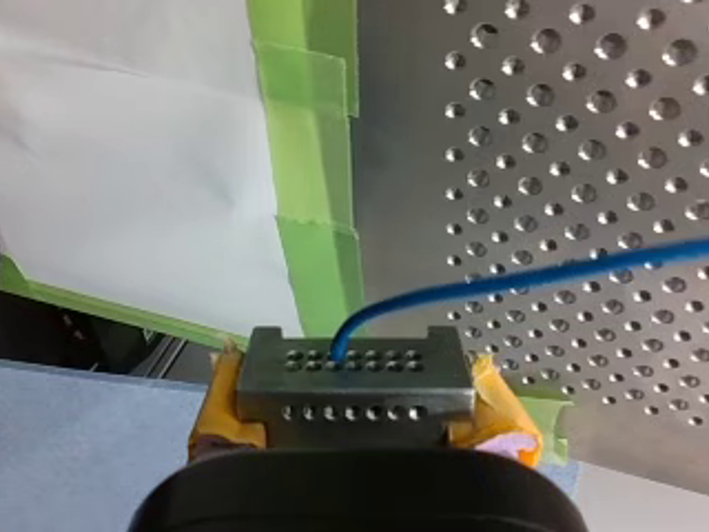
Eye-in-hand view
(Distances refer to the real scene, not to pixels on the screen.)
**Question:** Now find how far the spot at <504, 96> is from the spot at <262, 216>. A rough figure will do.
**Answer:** 15 cm.

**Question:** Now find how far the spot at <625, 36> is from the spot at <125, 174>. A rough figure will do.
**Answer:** 26 cm.

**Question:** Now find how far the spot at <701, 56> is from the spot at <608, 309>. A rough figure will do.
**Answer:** 12 cm.

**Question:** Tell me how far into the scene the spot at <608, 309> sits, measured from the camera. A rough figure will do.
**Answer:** 30 cm.

